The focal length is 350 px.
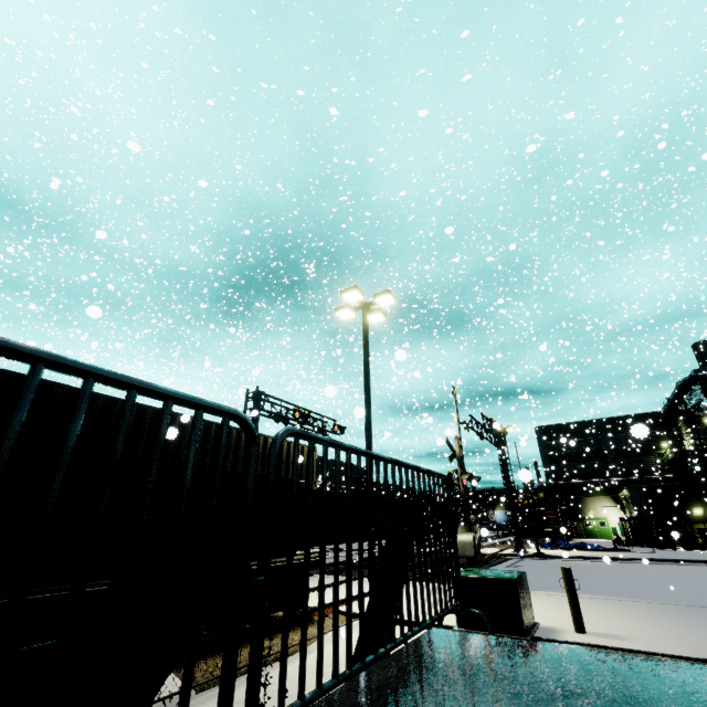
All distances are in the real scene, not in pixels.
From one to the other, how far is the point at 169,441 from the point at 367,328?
8.17 m

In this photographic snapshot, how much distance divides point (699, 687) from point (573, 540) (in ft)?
174

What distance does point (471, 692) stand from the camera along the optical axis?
1.51 m

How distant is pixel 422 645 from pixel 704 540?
4081 cm

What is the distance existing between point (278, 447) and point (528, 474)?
357 centimetres

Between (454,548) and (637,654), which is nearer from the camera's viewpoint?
(454,548)

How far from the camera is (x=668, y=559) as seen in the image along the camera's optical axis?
20.8 meters

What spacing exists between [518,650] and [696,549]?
126 feet

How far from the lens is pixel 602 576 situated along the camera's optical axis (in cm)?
1655

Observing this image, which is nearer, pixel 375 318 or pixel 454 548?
pixel 454 548

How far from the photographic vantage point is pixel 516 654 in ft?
6.32

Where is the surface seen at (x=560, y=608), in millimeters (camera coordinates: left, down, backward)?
(-5498, 6759, -9383)

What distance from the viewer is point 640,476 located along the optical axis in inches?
1741

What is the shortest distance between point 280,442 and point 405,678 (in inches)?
53.5

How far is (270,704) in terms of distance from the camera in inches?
191

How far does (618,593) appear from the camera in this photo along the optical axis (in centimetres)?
1256

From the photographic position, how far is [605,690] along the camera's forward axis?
4.94 ft

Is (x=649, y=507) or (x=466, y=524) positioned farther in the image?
(x=649, y=507)

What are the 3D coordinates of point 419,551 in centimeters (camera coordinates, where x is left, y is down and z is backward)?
(-38, 114, -203)

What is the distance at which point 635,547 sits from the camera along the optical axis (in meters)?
31.8

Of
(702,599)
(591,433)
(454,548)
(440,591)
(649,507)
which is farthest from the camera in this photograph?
(591,433)

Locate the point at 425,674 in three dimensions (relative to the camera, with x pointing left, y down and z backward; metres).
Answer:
(-0.35, 1.53, -1.69)

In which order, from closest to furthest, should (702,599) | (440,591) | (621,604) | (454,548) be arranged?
1. (440,591)
2. (454,548)
3. (621,604)
4. (702,599)
